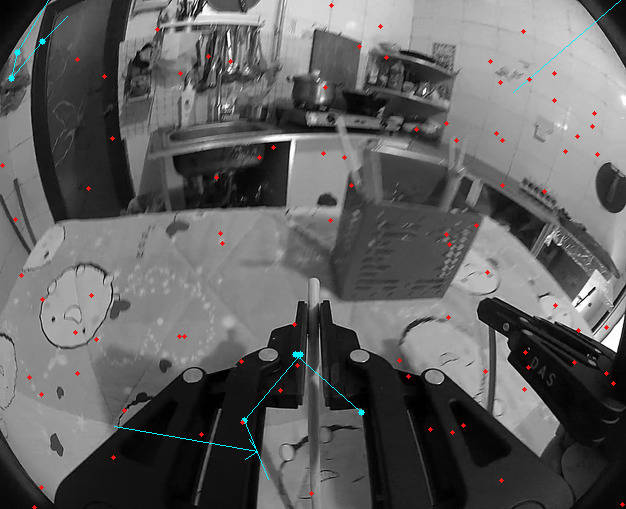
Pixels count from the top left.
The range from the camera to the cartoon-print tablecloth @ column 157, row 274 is twenty-six centimetres.
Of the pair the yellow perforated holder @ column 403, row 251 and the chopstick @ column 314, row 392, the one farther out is the yellow perforated holder.
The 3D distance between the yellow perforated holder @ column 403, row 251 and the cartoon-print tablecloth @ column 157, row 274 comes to twenty-nine centimetres.
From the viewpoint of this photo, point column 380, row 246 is twenty-three centimetres away.
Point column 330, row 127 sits one hundred fifteen centimetres from the camera.
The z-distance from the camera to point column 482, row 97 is one hundred twenty-seven centimetres.
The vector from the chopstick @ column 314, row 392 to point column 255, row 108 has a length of one hundred forty-eight centimetres.
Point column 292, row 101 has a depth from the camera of one hundred twenty-eight centimetres.
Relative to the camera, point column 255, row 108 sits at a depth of one hundred twenty-two centimetres.
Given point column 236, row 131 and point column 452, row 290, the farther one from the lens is point column 236, row 131.
